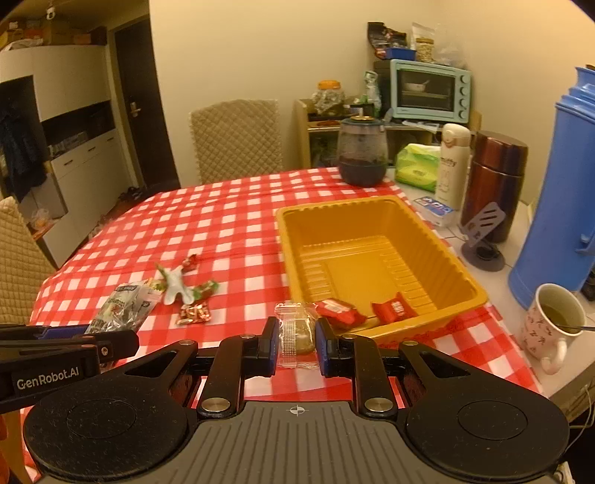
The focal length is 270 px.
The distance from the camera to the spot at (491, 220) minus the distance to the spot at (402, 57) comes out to -0.59 meters.
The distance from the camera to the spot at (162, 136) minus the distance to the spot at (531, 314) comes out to 2.47 meters.
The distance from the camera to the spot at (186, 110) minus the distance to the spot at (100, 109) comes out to -0.87 meters.
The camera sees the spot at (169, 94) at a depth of 1.22 meters.
